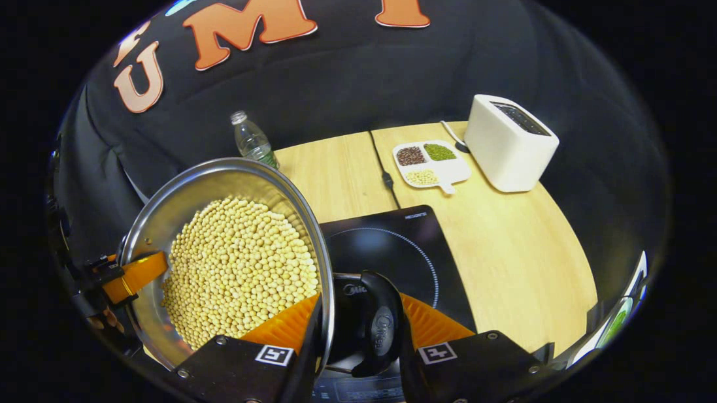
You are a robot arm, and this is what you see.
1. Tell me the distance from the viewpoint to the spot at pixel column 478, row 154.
The depth is 38.5 cm.
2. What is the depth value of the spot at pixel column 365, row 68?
I'd say 43.2 cm.
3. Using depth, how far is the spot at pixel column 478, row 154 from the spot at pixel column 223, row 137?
About 71.3 cm apart.
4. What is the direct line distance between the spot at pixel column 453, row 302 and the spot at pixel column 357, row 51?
My estimate is 60.2 cm.
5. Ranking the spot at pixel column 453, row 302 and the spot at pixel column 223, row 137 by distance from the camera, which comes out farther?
The spot at pixel column 223, row 137.
